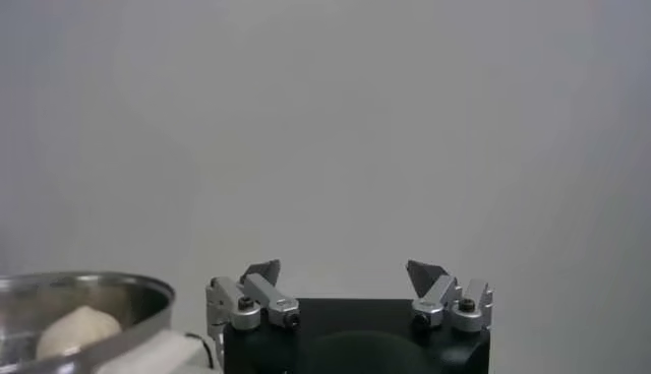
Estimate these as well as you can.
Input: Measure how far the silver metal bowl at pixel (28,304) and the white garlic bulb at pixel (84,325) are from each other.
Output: around 0.121 m
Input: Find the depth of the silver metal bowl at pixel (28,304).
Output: around 0.424 m
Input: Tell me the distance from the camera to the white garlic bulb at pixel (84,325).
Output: around 0.372 m
